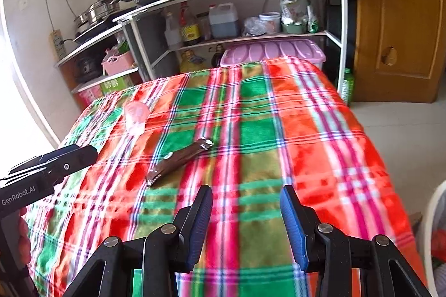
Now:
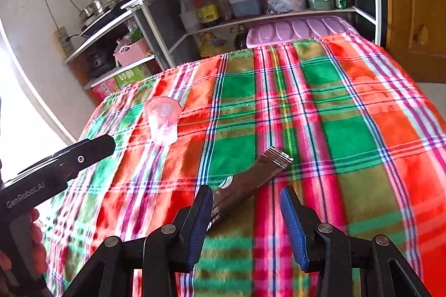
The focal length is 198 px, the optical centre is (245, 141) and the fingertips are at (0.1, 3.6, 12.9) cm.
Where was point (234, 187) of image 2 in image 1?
[172, 159]
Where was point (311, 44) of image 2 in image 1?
[255, 66]
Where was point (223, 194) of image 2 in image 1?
[165, 162]
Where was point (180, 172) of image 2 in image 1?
[142, 152]
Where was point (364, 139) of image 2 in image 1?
[268, 133]
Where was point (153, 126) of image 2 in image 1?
[129, 123]
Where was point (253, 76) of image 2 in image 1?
[204, 90]
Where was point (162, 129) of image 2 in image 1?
[136, 124]
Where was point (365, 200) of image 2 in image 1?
[257, 171]
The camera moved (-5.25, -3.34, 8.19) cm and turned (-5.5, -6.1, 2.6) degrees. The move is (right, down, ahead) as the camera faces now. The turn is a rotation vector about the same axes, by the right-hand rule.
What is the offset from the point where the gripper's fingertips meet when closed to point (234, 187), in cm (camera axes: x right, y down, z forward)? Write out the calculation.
In image 1: (172, 159)
Lens distortion: small
With the camera's turn undone = (172, 159) rotated by (5.5, 6.1, -2.6) degrees = (196, 142)
Disparity in y = 142 - 187 = -45 px
Pixels from centre = 142 - 141 = 1 px
Depth = (focal length * move down - pixels from centre * move ahead) / disparity = (198 * (-3.34) - 1 * 8.19) / (-45) = (-661.32 - 8.19) / (-45) = -669.51 / (-45) = 14.9 cm
Right of the camera = (x - centre x) * depth / focal length = (234 - 245) * 14.9 / 198 = -0.8 cm
Down from the camera = (y - centre y) * depth / focal length = (187 - 141) * 14.9 / 198 = 3.5 cm
From the fingertips = (right, down, depth) - fingertips = (-0.8, 3.5, 14.9) - (0.1, 3.6, 12.9) = (-0.9, -0.1, 2.0) cm
Between the fingers? no
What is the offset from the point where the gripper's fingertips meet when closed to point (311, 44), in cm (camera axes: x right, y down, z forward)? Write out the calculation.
In image 1: (255, 66)
Lens distortion: too large to triangulate
Estimated depth ≈ 27.2 cm
Right of the camera ≈ 10.5 cm
Down from the camera ≈ -15.3 cm
From the fingertips = (right, down, depth) - fingertips = (10.5, -15.3, 27.2) - (0.1, 3.6, 12.9) = (10.4, -18.9, 14.3) cm
Between the fingers? no
